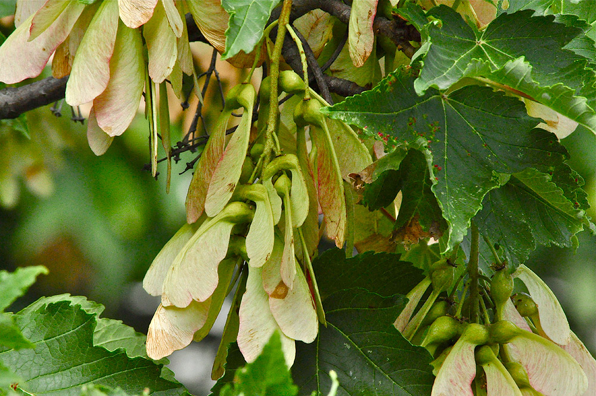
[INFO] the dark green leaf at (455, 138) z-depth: 21.9 centimeters
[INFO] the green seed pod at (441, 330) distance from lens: 22.6 centimeters
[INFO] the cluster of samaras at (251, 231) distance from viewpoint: 20.7 centimeters
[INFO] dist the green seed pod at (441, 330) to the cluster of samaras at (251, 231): 6.0 centimeters
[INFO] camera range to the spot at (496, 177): 21.3 centimeters
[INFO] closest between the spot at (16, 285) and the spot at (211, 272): the spot at (16, 285)
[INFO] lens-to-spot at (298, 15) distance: 25.2 centimeters
